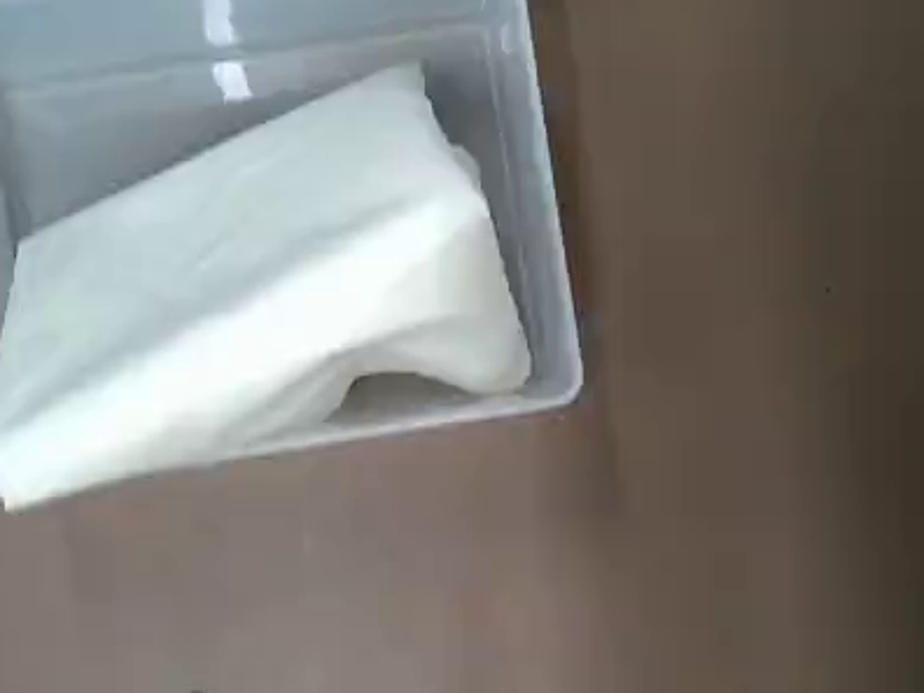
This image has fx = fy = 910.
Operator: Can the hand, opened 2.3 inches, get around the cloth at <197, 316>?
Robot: No.
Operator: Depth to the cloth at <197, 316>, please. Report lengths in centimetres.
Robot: 39.8
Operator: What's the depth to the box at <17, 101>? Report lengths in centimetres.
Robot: 52.7
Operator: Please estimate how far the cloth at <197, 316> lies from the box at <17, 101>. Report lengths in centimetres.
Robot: 24.6
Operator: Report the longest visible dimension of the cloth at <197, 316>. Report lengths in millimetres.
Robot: 239
